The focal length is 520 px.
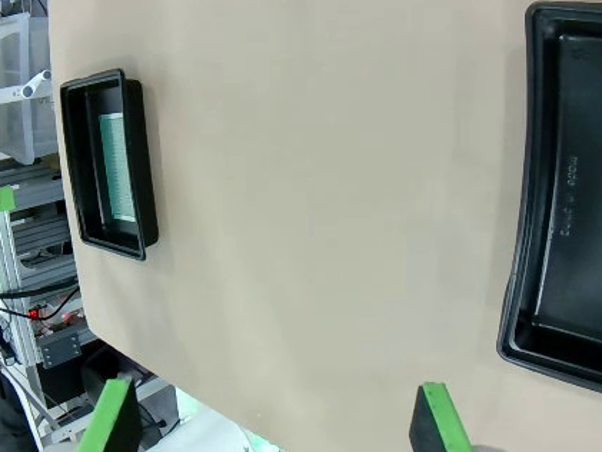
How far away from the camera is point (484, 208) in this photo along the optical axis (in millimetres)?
290

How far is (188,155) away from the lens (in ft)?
1.483

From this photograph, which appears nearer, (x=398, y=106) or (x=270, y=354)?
(x=398, y=106)

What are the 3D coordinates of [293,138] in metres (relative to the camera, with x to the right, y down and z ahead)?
(-0.005, -0.064, 0.369)

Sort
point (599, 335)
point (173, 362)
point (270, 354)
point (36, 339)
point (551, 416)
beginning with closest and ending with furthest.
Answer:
point (599, 335), point (551, 416), point (270, 354), point (173, 362), point (36, 339)

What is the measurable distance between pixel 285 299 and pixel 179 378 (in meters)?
0.223

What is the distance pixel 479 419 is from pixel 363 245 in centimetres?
14.7

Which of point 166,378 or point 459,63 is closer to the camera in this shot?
point 459,63

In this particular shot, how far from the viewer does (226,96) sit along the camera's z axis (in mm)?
403

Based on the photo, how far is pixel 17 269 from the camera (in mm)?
1450

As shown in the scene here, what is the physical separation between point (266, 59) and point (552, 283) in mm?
250

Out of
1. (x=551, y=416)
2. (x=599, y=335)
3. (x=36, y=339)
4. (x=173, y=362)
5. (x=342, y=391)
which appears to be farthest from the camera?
(x=36, y=339)

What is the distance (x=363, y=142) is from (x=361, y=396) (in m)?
0.197

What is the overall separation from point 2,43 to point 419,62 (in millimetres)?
1814

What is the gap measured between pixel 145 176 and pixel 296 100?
20.0 centimetres

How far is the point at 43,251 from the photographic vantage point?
6.533ft

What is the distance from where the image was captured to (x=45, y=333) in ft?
5.302

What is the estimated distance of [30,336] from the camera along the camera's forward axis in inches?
60.09

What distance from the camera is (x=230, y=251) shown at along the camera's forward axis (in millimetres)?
444

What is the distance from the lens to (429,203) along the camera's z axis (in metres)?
0.312

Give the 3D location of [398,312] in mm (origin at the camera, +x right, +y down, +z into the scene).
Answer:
(68, 59, 347)

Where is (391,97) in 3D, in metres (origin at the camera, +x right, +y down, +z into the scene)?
(0.057, -0.080, 0.312)

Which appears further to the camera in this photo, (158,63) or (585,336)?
(158,63)
